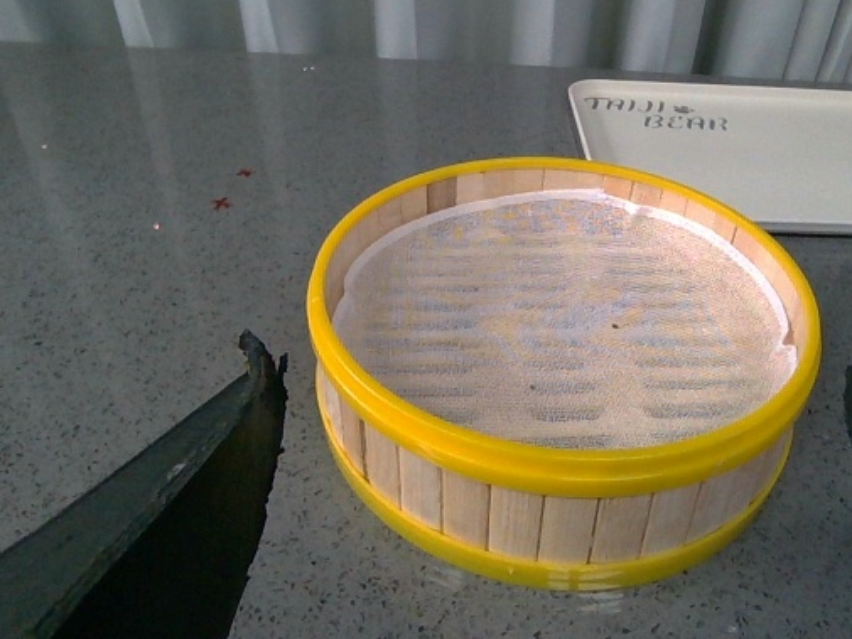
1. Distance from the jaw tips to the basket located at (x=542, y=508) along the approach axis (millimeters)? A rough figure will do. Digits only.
66
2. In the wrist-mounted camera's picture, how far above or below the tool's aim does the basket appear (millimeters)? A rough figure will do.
111 down
